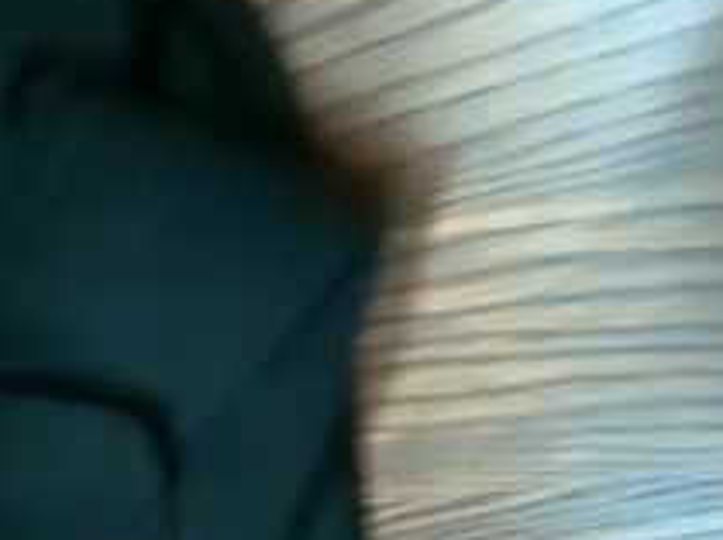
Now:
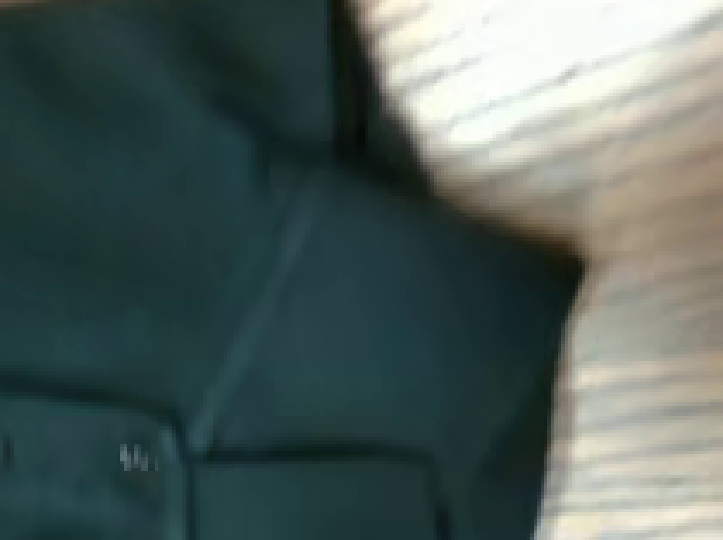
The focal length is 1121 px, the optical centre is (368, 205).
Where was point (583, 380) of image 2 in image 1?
[445, 225]
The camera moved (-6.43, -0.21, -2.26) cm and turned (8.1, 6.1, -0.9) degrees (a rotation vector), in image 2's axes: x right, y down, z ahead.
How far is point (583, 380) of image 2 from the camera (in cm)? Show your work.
Same point in image 1: (445, 225)
Lens distortion: small
Without the rotation = (445, 225) rotated by (-8.1, -6.1, 0.9) degrees = (324, 385)
Shift in x = 324 - 583 = -259 px
Pixels from centre = 324 - 368 = -44 px
Depth = (focal length * move right - pixels from centre * move ahead) / shift = (1121 * (-6.43) - (-44) * (-2.26)) / (-259) = (-7208.03 - 99.44) / (-259) = -7307.47 / (-259) = 28.2 cm
